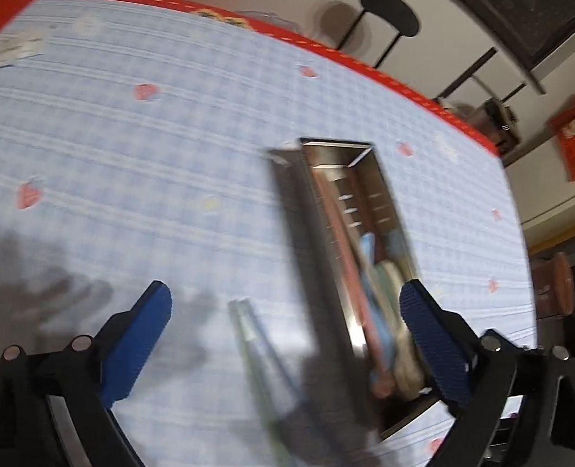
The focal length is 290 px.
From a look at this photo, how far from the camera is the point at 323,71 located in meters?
0.376

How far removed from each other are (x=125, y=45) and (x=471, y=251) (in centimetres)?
56.7

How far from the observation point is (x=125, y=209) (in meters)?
0.211

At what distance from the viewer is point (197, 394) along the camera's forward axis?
18.9cm

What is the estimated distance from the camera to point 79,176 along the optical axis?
19.9 cm

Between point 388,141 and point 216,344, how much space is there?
341 mm

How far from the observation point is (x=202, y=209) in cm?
23.9

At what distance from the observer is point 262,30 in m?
0.361

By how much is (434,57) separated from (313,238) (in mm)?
1318

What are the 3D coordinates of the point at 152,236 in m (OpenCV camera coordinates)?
(-0.109, 0.005, 0.214)

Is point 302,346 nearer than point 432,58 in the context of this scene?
Yes

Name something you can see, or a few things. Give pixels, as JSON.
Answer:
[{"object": "tray", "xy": [342, 266]}]

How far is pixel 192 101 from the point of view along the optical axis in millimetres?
270

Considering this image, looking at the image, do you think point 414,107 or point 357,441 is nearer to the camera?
point 357,441

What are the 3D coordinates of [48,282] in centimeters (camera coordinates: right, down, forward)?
(-18.5, 4.4, 16.5)

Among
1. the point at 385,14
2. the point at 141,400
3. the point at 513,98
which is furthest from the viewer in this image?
the point at 513,98

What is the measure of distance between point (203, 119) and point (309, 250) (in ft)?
0.554

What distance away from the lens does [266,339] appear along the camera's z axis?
22.5cm
